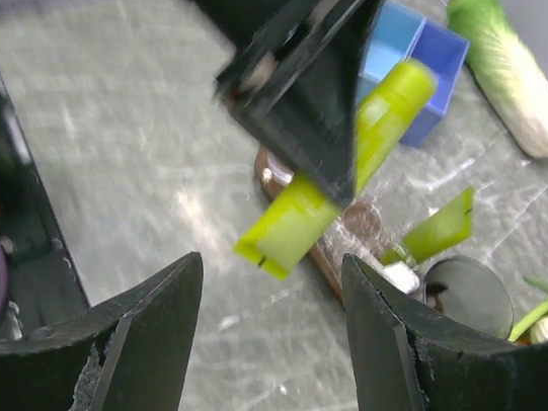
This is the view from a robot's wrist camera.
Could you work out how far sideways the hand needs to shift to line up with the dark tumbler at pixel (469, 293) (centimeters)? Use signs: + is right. 17.3
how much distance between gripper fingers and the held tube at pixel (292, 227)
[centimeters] 8.1
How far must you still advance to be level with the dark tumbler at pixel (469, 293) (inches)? 3.8
